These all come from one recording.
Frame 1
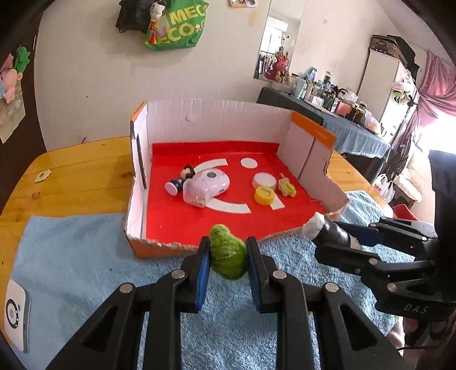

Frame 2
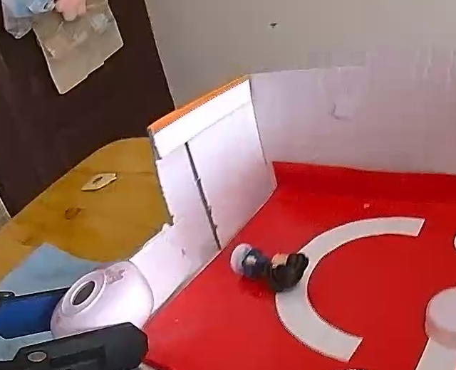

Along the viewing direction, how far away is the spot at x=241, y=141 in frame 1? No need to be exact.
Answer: The camera is 33 centimeters from the spot at x=241, y=141 in frame 1.
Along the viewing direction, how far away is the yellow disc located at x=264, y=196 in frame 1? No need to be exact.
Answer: Estimated at 25 centimeters.
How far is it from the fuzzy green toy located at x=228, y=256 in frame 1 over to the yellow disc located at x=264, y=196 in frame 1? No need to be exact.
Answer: Roughly 16 centimeters.
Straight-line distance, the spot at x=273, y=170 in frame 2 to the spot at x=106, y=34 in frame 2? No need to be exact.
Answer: Best guess: 134 centimeters.
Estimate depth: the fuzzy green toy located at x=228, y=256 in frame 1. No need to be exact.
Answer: Estimated at 10 centimeters.
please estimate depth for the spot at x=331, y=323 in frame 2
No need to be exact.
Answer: About 24 centimeters from the camera.
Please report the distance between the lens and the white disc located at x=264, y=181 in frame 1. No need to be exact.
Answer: Somewhere near 28 centimeters.
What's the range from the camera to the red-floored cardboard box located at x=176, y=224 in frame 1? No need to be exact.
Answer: The red-floored cardboard box located at x=176, y=224 in frame 1 sits about 20 centimeters away.
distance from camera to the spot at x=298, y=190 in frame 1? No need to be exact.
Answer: 28 centimeters or so.
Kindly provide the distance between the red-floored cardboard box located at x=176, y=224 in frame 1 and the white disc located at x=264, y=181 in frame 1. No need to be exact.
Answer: I get 15 centimeters.
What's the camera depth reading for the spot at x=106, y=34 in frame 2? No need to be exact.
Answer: Close to 150 centimeters.
